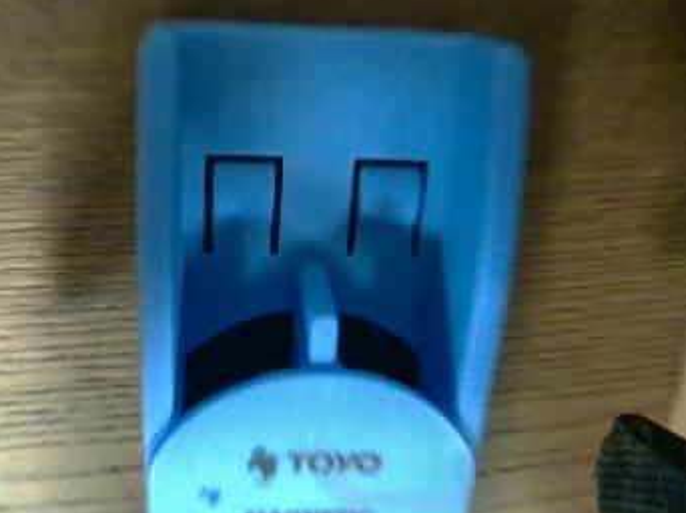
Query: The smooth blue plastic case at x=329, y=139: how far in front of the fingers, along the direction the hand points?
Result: 23 mm
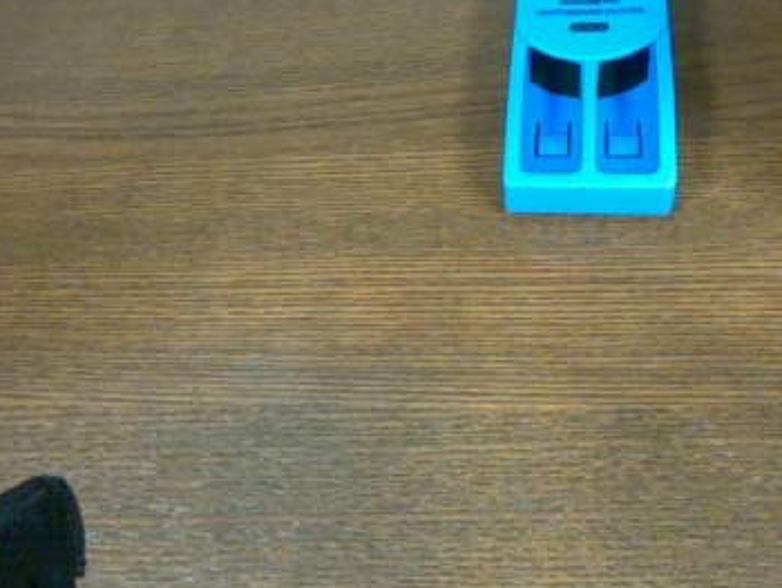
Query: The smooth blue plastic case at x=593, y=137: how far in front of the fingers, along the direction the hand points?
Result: 148 mm
